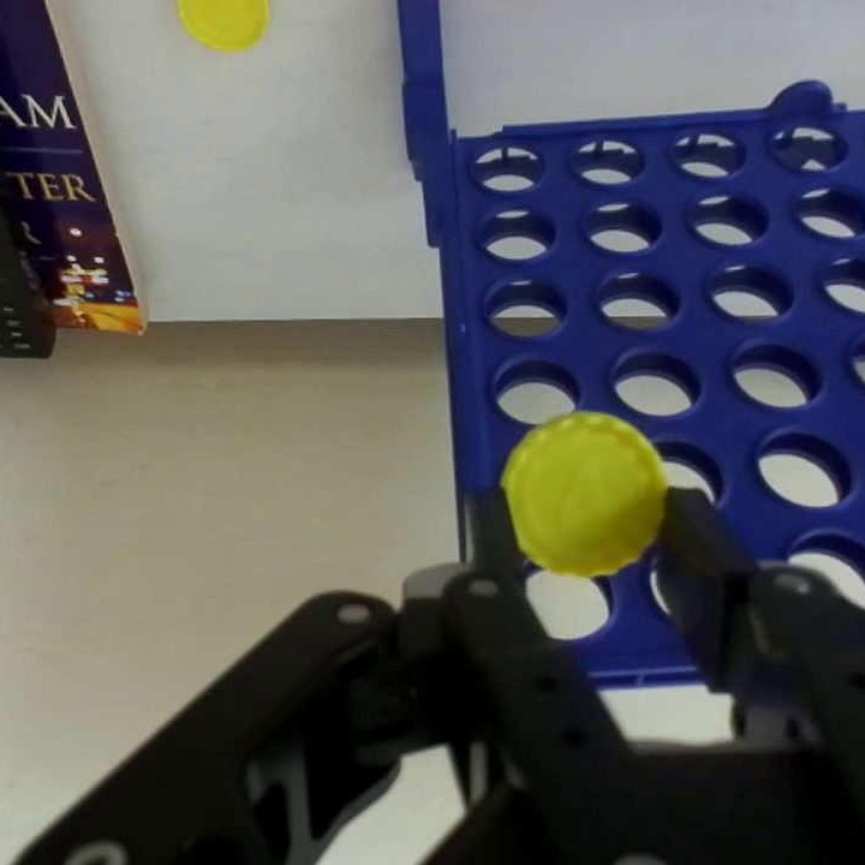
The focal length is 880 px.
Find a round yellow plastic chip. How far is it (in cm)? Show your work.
Location: (584, 482)
Endpoints: (565, 415), (609, 573)
Size in pixels = √((609 − 565)² + (573 − 415)²) = 164 px
Real size ≈ 3.2 cm
Depth = focal length × real size / size in pixels = 880 × 3.2 / 164 = 17.2 cm
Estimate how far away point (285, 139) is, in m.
0.369
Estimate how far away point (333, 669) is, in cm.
10.6
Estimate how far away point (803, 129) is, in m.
0.314
